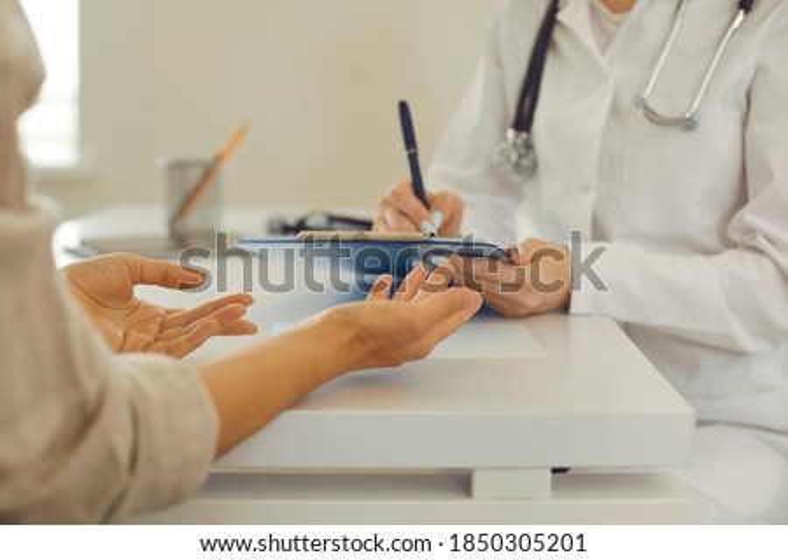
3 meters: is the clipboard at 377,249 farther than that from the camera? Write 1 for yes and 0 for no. 0
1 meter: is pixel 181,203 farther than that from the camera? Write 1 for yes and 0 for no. 1
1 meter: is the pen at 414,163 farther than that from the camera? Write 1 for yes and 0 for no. 1
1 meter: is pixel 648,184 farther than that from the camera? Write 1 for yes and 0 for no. 1
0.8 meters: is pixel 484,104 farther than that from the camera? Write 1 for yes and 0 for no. 1
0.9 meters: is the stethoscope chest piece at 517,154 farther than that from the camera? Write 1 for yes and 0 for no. 1
